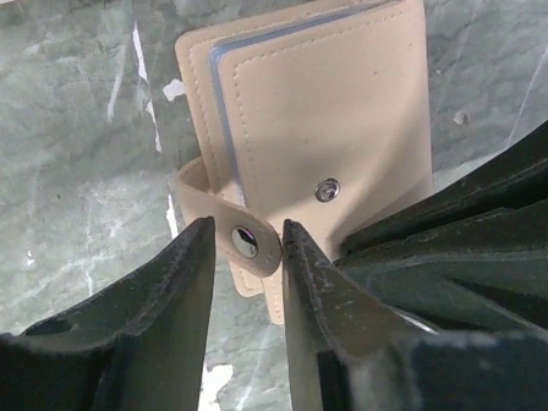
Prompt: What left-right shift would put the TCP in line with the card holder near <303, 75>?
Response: right by 16mm

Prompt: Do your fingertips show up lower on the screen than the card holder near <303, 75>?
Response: yes

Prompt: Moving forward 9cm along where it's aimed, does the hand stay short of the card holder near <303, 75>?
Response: no

